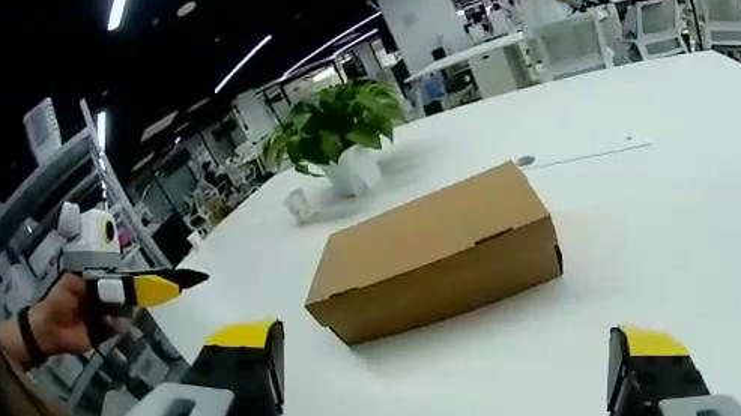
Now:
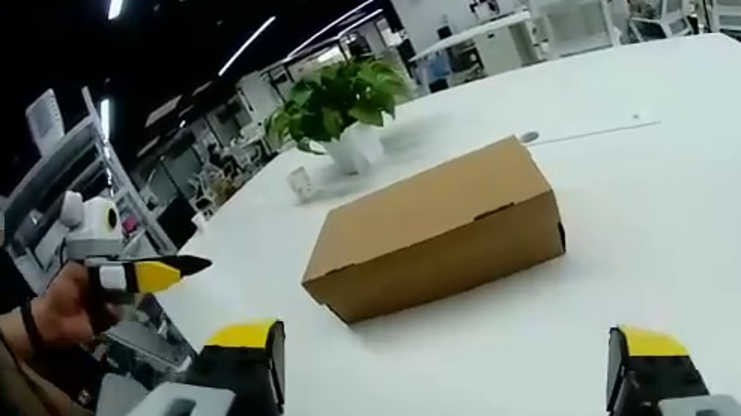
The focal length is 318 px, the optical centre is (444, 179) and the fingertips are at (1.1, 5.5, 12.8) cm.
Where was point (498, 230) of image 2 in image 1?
[498, 254]
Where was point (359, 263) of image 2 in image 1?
[362, 287]
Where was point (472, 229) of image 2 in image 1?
[473, 253]
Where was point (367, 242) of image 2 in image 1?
[368, 266]
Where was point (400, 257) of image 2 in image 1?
[402, 281]
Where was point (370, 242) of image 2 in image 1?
[371, 266]
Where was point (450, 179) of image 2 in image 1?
[449, 204]
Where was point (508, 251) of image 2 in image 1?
[508, 274]
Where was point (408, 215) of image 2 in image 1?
[409, 240]
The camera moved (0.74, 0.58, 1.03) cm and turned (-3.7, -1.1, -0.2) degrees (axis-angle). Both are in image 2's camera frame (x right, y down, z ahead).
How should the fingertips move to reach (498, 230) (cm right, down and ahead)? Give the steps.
Match in image 1: (498, 254)
Lens distortion: small
Corrected for the turn = (498, 254) rotated by (3.7, 1.1, 0.2) degrees = (503, 233)
Parallax in x = 503 − 498 = 5 px, too small to triangulate
Depth by eye ≈ 30.6 cm
Right of the camera = (x − centre x) × depth / focal length = (498 − 444) × 30.6 / 318 = 5.2 cm
Down from the camera = (y − centre y) × depth / focal length = (230 − 179) × 30.6 / 318 = 4.9 cm
Offset = (right, down, depth) − fingertips = (5.2, 4.9, 30.6) − (1.1, 5.5, 12.8) = (4.1, -0.6, 17.8) cm
Between the fingers? no
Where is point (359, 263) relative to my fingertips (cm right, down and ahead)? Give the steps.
Match in image 1: (362, 287)
Lens distortion: too large to triangulate
Depth by eye ≈ 31.7 cm
Right of the camera ≈ -8.9 cm
Down from the camera ≈ 8.8 cm
Offset = (right, down, depth) − fingertips = (-8.9, 8.8, 31.7) − (1.1, 5.5, 12.8) = (-10.0, 3.3, 18.9) cm
Between the fingers? no
